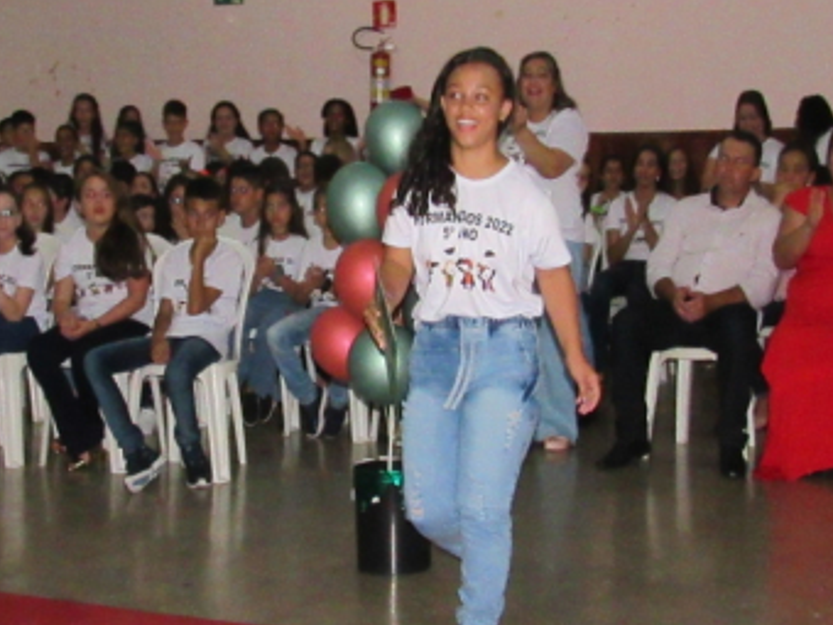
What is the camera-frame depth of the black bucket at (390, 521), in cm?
465.6
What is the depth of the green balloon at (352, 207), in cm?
466.0
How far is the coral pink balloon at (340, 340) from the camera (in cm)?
502.1
